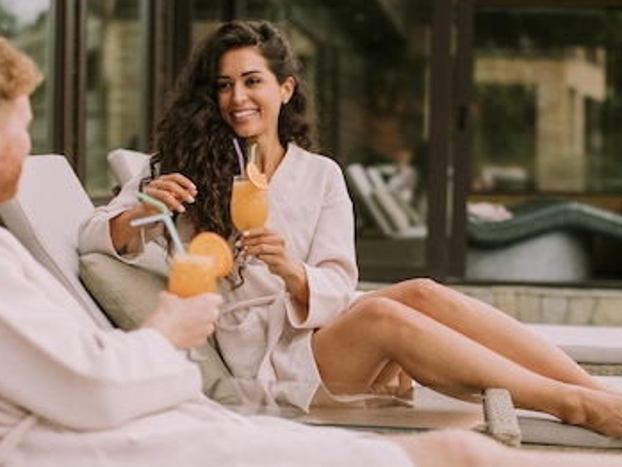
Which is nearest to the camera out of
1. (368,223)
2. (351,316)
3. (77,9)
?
(351,316)

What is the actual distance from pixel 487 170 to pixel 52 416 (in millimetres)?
10158

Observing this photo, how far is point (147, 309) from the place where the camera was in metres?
3.37

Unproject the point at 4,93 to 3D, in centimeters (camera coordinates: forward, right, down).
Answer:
(206, -43, -19)

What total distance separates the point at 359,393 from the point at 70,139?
3.48 m

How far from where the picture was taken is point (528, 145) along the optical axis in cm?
1193

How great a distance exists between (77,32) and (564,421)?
13.0 ft

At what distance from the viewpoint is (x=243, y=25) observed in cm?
361

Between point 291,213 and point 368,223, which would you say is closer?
point 291,213

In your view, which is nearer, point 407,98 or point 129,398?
point 129,398

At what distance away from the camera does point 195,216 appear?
11.6 feet

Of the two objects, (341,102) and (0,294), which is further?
(341,102)

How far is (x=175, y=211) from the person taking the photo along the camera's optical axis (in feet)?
10.7

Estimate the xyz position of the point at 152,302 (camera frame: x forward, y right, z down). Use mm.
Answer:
(3398, -368, 159)

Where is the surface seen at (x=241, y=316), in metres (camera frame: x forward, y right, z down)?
(3.49, -0.17, 0.20)

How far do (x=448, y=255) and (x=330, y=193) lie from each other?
494cm

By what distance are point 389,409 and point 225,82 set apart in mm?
968

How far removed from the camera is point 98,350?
6.68 feet

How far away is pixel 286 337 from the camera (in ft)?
11.3

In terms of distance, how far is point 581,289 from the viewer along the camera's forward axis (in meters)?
8.37

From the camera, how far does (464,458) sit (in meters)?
2.16

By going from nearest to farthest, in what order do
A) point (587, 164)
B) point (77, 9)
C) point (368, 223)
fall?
1. point (77, 9)
2. point (368, 223)
3. point (587, 164)

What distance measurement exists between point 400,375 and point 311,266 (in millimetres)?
345
